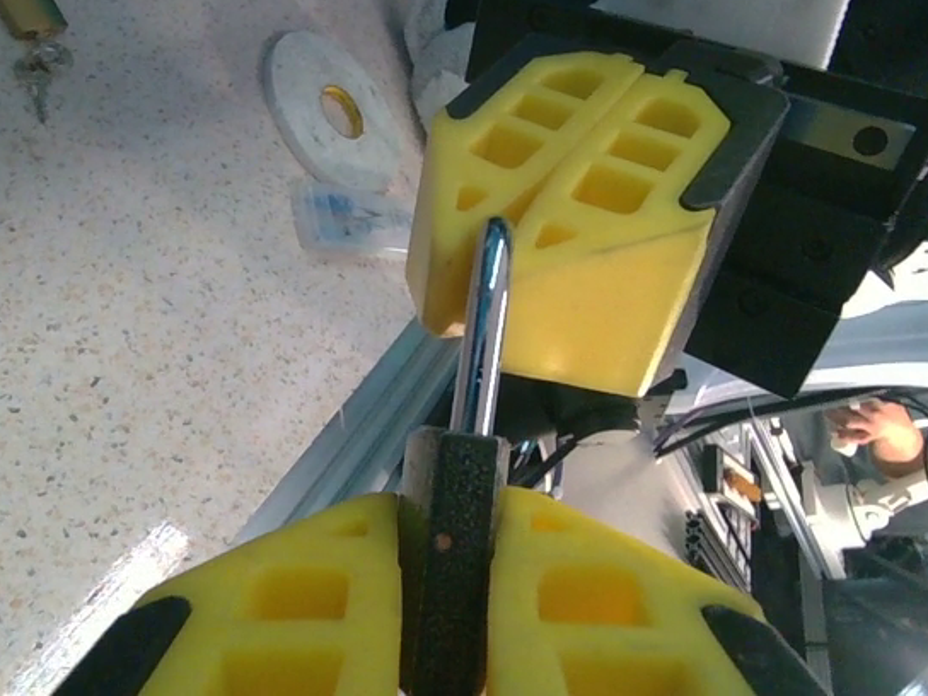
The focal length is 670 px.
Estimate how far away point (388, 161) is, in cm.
49.5
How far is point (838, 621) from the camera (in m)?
3.225
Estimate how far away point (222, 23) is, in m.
0.417
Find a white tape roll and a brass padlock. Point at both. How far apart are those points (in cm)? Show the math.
White tape roll: pixel (313, 77), depth ≈ 45.5 cm
Brass padlock: pixel (28, 9), depth ≈ 30.2 cm
Difference in the image plane ≈ 10.5 cm
Depth difference = 45.5 - 30.2 = 15.3 cm
Straight-line distance = √(difference in the image plane² + depth difference²) = √(10.5² + 15.3²) = 18.6 cm
